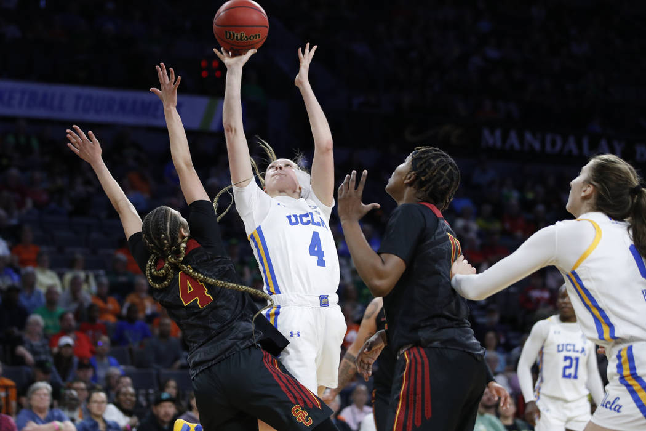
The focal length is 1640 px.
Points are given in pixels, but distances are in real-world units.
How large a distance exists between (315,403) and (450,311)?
1.00 m

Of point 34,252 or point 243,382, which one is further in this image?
point 34,252

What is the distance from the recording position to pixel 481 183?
36.3 m

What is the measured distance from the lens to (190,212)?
29.2 feet

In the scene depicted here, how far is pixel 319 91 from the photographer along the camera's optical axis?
3484cm

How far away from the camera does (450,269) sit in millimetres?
7742

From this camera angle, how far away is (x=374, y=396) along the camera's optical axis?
9820mm

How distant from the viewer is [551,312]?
700 inches

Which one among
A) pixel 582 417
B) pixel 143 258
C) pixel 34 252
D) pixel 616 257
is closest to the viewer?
pixel 616 257

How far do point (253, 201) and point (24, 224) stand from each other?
15.7 metres

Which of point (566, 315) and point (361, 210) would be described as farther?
point (566, 315)

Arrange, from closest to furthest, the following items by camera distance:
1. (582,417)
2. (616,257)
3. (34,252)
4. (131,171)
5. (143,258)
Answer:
(616,257) → (143,258) → (582,417) → (34,252) → (131,171)

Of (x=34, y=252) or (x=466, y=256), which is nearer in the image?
(x=34, y=252)

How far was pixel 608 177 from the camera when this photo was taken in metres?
7.69

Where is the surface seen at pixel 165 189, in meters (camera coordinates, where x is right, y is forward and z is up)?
(-2.82, 29.44, 0.47)

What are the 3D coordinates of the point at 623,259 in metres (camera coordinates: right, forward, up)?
(1.34, 7.32, -0.20)

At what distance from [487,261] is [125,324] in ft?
31.3

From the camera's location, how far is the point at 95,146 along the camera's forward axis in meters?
10.0

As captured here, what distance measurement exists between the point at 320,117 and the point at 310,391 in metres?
2.33

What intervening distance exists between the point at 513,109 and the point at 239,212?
94.0 ft

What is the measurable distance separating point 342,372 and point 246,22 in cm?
266

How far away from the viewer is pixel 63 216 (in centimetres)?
2639

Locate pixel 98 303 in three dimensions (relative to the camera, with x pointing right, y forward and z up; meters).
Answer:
(-3.08, 22.44, -1.20)
